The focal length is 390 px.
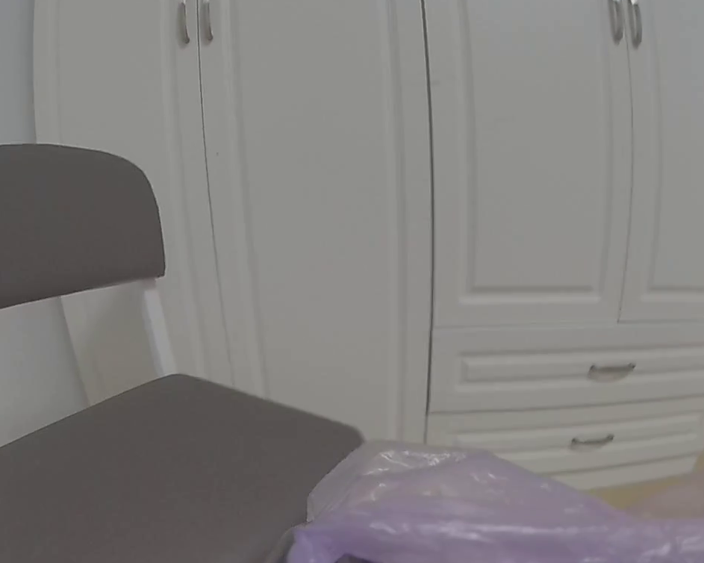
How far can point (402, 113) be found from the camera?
64.5cm

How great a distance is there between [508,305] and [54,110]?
994 mm

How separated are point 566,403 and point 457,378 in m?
0.257

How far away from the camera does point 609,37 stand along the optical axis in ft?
1.975

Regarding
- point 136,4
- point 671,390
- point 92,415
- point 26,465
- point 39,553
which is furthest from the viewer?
point 671,390

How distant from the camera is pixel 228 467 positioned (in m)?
0.332

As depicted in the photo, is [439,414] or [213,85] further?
[439,414]

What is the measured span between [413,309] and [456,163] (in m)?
0.272

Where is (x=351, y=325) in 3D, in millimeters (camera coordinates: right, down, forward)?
(-1, 82, 725)

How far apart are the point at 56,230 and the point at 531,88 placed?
0.778m

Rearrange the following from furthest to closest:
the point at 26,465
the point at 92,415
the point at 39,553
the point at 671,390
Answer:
1. the point at 671,390
2. the point at 92,415
3. the point at 26,465
4. the point at 39,553

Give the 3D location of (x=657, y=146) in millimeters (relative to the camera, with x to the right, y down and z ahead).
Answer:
(596, -278, 639)

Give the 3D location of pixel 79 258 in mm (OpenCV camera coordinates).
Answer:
(-362, -40, 447)

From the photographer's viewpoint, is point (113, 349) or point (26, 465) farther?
point (113, 349)

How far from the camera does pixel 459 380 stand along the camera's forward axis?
29.18 inches

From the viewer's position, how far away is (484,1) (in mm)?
600

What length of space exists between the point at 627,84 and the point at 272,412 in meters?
0.841

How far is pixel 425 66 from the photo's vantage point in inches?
24.75

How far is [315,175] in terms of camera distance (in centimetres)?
67.0

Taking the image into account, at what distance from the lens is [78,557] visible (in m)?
0.202

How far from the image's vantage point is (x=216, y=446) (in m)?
0.367

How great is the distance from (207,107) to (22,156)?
33.7 cm

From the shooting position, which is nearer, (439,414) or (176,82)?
(176,82)
